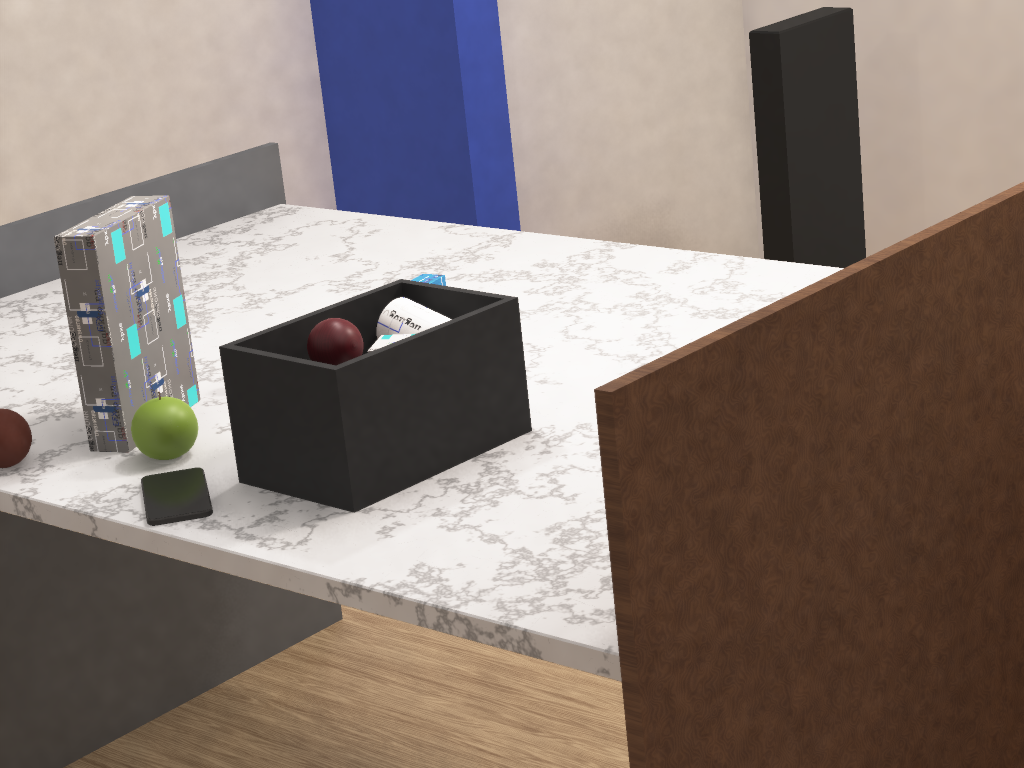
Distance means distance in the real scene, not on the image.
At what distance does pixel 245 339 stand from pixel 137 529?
25.6 cm

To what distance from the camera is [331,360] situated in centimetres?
262.3

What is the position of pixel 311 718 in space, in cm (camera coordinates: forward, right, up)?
(390.3, -35.0, -58.3)

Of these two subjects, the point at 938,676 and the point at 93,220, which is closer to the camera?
the point at 938,676

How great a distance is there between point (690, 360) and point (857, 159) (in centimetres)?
298.4

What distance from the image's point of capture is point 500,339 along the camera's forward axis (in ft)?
8.737

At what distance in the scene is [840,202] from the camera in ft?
16.188

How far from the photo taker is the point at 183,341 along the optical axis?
9.617 feet

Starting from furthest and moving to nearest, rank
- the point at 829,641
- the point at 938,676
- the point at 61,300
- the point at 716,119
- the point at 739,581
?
the point at 716,119
the point at 61,300
the point at 938,676
the point at 829,641
the point at 739,581

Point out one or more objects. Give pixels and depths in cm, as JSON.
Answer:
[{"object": "box", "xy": [126, 316], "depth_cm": 279.3}, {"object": "phone", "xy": [176, 496], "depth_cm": 261.1}]

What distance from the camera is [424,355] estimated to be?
257.2 centimetres

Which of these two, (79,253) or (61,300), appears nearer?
(79,253)

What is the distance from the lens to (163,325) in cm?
288.1

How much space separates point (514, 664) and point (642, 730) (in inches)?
76.38

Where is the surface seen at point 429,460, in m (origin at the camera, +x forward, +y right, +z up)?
(2.603, -0.096, -0.089)

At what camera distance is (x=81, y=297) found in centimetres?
275.1

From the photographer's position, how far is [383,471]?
8.366 feet

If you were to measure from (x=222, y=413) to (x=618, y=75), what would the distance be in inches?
123.05
